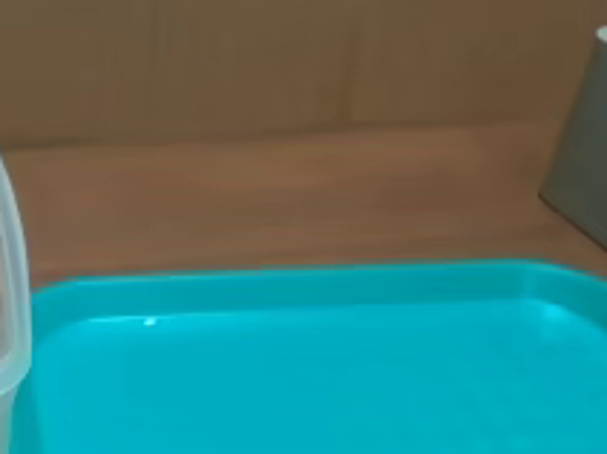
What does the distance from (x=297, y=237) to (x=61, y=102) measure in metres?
0.185

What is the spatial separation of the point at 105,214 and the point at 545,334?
23.7 centimetres

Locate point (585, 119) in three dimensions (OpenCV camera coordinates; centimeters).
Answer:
(15.5, -6.1, 58.8)

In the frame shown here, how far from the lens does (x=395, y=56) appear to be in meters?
0.674

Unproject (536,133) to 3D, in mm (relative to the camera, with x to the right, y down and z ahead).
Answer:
(158, -65, 722)

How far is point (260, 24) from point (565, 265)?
0.783 feet

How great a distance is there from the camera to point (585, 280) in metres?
0.495

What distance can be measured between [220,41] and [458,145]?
182 mm

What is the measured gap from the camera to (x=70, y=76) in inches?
23.19

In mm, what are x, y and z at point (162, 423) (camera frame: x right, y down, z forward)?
(-56, 79, 370)

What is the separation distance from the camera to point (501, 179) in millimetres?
641

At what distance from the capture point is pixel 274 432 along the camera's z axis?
377mm

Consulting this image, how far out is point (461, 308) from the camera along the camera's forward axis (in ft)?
1.583

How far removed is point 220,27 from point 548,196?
0.747 ft

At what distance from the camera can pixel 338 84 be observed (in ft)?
2.188

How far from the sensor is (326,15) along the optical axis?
64.0 centimetres

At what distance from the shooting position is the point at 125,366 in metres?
0.401
